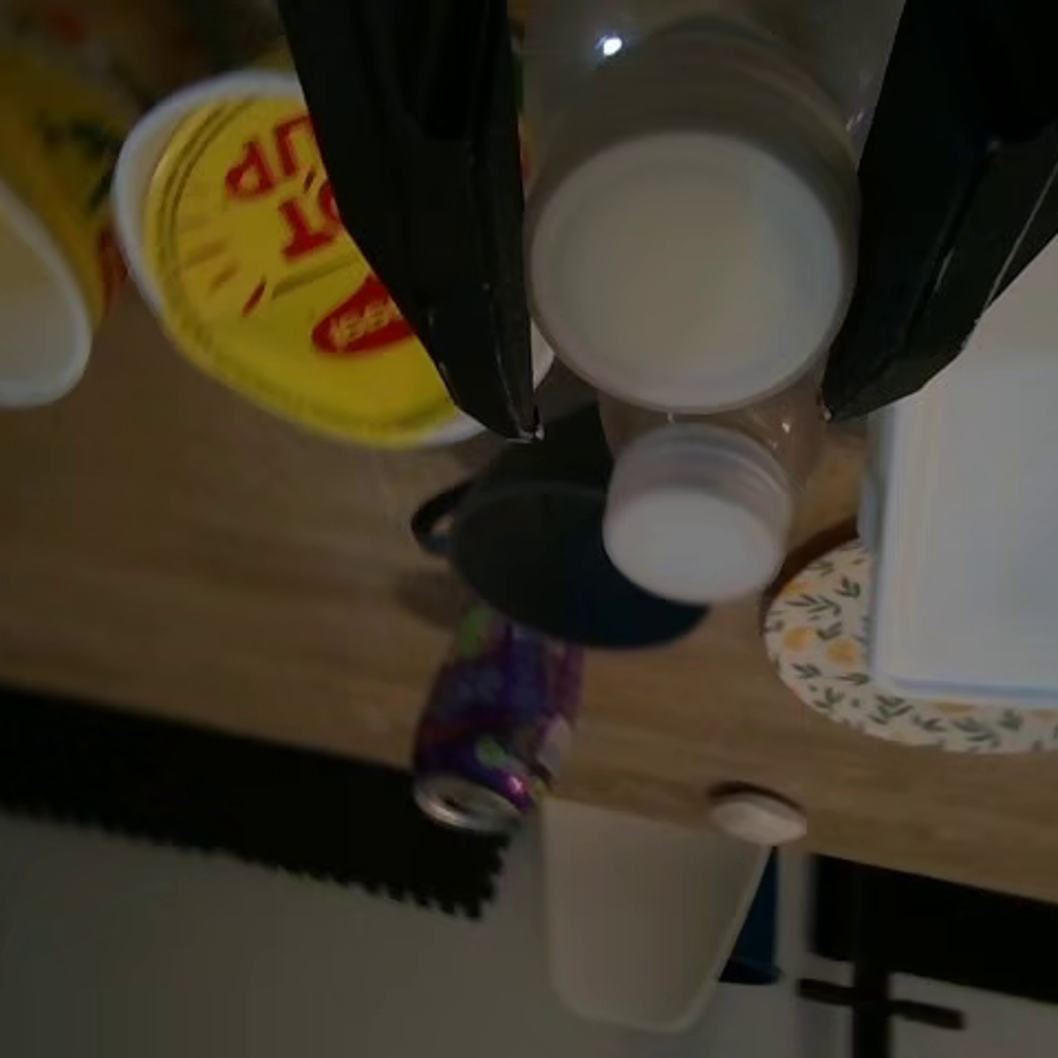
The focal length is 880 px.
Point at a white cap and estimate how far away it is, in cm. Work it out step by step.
Pixel: (699, 505)
Edge pixels: (610, 498), (788, 530)
Size in pixels = √((788 - 610)² + (530 - 498)²) = 181 px
Actual size ≈ 2.9 cm
Distance = focal length · actual size / size in pixels = 880 · 2.9 / 181 = 14.1 cm
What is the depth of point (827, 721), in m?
0.46
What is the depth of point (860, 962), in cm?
93.9
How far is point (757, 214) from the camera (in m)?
0.08
